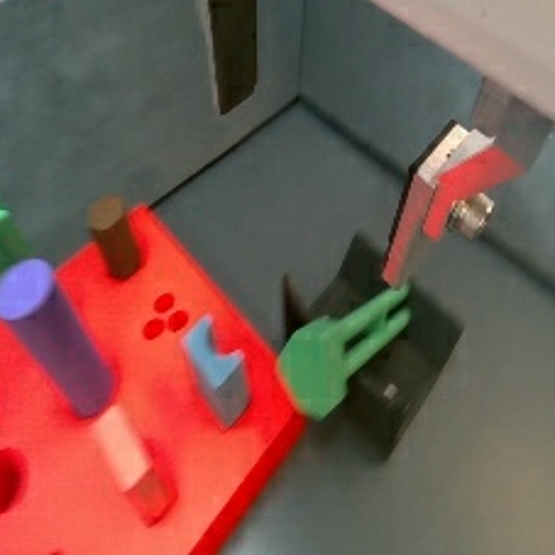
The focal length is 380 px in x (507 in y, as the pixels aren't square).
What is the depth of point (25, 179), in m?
0.392
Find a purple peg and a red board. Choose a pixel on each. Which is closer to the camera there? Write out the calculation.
Purple peg: pixel (28, 297), depth ≈ 21.6 cm
Red board: pixel (67, 499), depth ≈ 25.5 cm
Depths: 21.6 < 25.5
Closer: purple peg
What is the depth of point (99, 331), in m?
0.321
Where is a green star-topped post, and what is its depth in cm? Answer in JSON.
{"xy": [1, 243], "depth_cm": 25.5}
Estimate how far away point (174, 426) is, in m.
0.279
